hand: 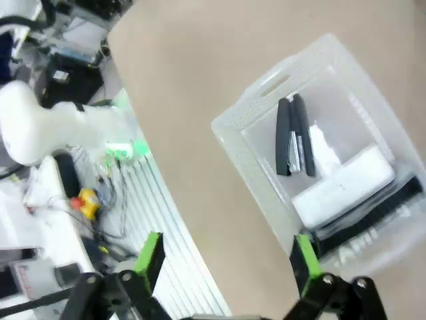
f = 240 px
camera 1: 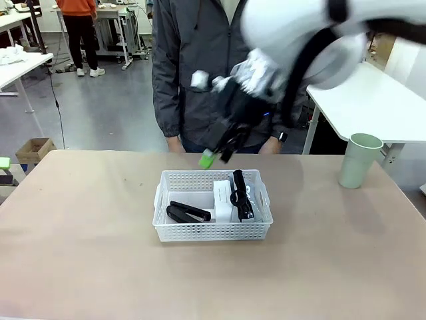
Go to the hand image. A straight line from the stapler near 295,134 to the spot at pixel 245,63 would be 0.156 m long.
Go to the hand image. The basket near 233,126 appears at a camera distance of 0.368 m.
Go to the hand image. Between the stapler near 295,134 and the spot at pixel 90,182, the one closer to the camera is the stapler near 295,134.
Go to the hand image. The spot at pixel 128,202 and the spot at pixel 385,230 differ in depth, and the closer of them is the spot at pixel 385,230.
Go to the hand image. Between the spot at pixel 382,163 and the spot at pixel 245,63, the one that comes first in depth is the spot at pixel 382,163.
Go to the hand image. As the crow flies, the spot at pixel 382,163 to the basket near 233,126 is 0.222 m.
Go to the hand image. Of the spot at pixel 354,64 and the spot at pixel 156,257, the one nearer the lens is the spot at pixel 156,257.
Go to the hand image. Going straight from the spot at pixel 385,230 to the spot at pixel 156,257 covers 0.334 m.
